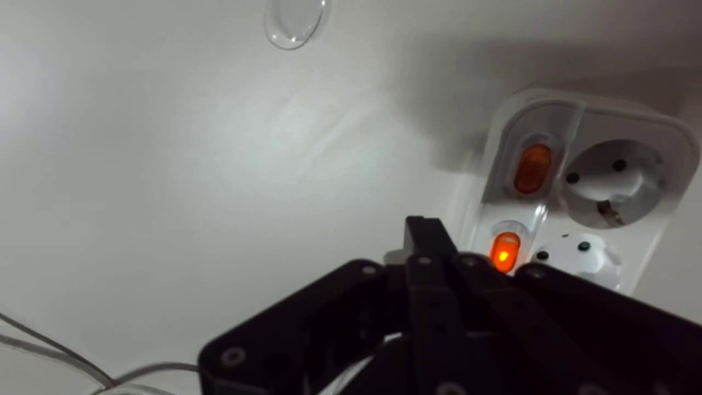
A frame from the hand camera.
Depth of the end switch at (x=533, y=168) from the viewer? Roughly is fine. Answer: About 18 cm
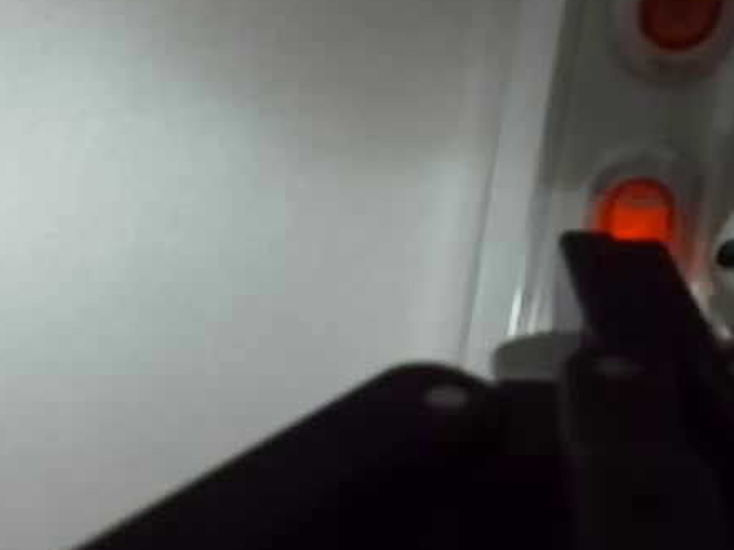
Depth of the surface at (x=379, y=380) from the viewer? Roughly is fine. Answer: About 12 cm
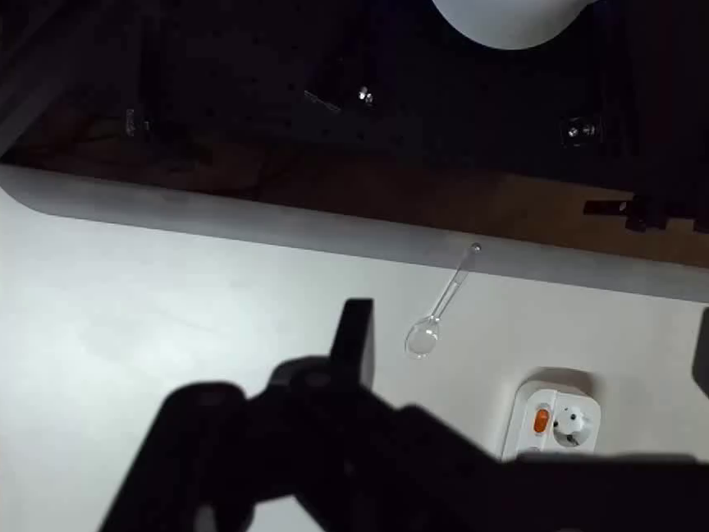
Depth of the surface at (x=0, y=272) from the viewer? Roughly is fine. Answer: About 53 cm
